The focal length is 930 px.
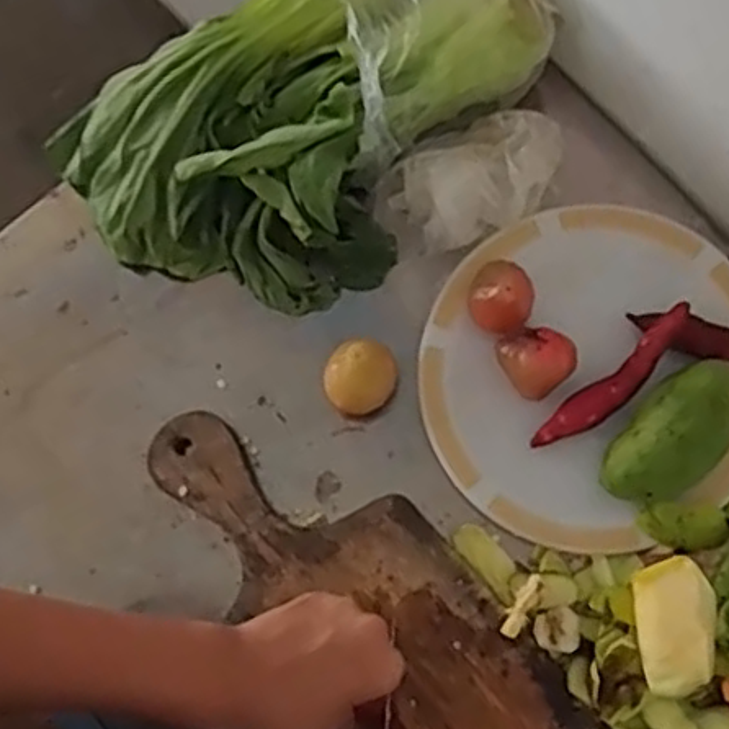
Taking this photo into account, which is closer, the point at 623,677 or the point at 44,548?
the point at 623,677

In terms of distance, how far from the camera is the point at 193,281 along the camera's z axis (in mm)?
645

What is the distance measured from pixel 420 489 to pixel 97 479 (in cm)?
20.9

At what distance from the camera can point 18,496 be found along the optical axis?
0.613 metres

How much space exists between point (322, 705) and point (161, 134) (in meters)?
0.366

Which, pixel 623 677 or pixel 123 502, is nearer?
pixel 623 677

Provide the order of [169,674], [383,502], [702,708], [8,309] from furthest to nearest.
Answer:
[8,309] → [383,502] → [702,708] → [169,674]

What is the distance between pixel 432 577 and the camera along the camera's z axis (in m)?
0.559

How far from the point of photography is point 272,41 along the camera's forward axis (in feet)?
2.052

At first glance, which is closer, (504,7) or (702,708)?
(702,708)

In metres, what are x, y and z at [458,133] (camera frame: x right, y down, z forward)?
(0.063, -0.150, 0.623)

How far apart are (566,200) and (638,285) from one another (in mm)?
77

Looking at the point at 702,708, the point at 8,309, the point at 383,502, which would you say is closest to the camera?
the point at 702,708

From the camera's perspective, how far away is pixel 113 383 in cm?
63.2

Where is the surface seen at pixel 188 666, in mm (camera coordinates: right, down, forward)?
(-79, 137, 418)

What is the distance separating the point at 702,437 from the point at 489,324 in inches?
5.76

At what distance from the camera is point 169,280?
648 millimetres

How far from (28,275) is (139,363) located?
0.322ft

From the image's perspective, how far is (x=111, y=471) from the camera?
61.5 centimetres

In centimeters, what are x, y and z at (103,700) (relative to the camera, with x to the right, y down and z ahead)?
(-11.1, 14.5, 39.9)

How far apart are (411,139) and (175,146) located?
0.146 meters

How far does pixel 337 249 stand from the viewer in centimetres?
62.2

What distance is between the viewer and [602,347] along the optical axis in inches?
23.03
